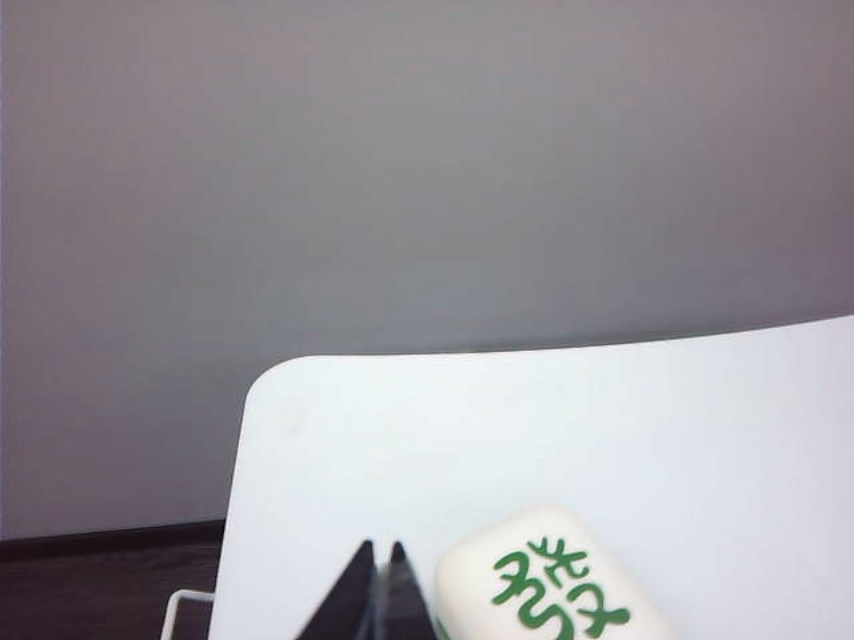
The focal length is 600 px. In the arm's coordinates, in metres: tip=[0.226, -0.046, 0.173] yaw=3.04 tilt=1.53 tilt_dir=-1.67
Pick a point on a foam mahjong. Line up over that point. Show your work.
Foam mahjong: at (554, 592)
Spot straight below the gripper: below the image
Error right in the image ≈ 0.053 m
Error up in the image ≈ 0.108 m
Image right, in the arm's axes = (cos(yaw), sin(yaw)) = (cos(3.04), sin(3.04)) = (-0.995, 0.101)
Image up, in the arm's axes = (-sin(yaw), cos(yaw)) = (-0.101, -0.995)
Move = error right × image right + error up × image up = 0.053 × (-0.995, 0.101) + 0.108 × (-0.101, -0.995) = (-0.064, -0.102) m
Goal = tip + move = (0.226, -0.046) + (-0.064, -0.102) = (0.162, -0.148) m
Distance to move = √((-0.064)² + (-0.102)²) = 0.120 m
Lined up before moving (within 0.02 m)? 0.120 ≥ 0.02, so no
